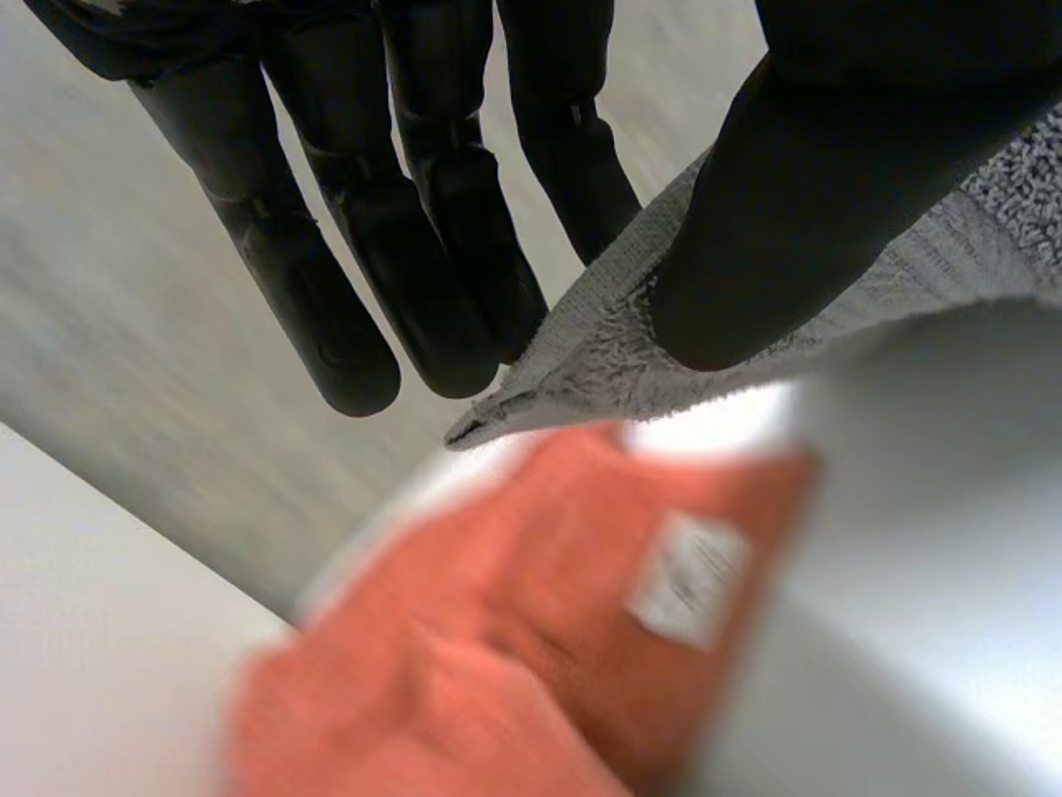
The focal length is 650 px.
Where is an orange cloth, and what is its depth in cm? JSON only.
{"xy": [492, 635], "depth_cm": 31.6}
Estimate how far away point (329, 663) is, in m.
0.386
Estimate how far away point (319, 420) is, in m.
0.612
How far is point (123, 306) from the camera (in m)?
0.546
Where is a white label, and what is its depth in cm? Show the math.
Pixel: (684, 596)
Edges: (667, 636), (714, 522)
Size in pixels = √((714 − 667)² + (636 − 522)²) = 123 px
Physical size ≈ 5.3 cm
Depth = focal length × physical size / size in pixels = 650 × 5.3 / 123 = 28.0 cm
